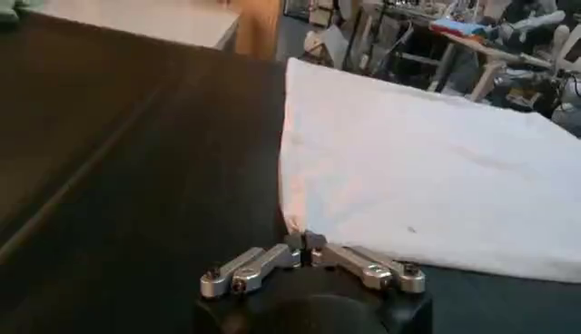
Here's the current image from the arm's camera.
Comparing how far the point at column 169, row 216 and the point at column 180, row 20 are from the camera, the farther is the point at column 180, row 20.
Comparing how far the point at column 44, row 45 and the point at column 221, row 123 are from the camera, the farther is the point at column 44, row 45.
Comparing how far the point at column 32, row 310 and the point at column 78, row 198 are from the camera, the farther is the point at column 78, row 198.
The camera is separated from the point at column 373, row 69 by two hundred sixty-four centimetres.
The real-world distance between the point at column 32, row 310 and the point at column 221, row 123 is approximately twenty-six centimetres.
